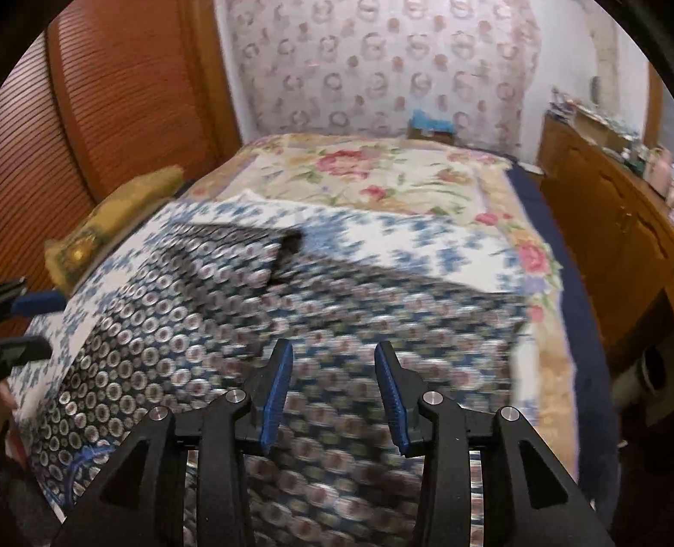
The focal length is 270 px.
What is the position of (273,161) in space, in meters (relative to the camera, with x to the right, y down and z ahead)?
(-0.291, -0.519, 1.129)

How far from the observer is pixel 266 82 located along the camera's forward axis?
165.9 centimetres

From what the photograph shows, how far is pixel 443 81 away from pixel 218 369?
202.2 cm

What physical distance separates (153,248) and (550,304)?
0.788m

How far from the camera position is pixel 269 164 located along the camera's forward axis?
1.106m

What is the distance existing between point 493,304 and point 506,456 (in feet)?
0.456

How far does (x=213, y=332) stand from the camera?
0.183 m

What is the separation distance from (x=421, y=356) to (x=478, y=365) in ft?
0.121

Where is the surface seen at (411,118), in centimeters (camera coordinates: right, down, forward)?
(54.5, -112.2, 163.3)

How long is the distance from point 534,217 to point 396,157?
2.074 feet

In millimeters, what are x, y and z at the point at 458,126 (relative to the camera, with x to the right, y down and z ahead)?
(875, -1053, 1548)

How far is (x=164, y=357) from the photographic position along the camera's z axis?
16.9 centimetres

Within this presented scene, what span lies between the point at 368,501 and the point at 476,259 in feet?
0.735

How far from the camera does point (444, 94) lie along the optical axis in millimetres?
1435

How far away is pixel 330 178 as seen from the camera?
955 millimetres

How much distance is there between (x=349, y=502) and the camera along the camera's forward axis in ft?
0.327

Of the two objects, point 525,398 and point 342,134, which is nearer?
point 525,398

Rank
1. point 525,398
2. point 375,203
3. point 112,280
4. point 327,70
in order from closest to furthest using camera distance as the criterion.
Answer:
1. point 525,398
2. point 112,280
3. point 375,203
4. point 327,70

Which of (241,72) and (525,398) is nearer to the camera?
(525,398)

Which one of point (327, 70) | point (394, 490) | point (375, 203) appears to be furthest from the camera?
point (327, 70)

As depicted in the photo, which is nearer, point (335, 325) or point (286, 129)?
point (335, 325)

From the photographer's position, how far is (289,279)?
21.1 centimetres

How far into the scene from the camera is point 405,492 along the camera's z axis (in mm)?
99
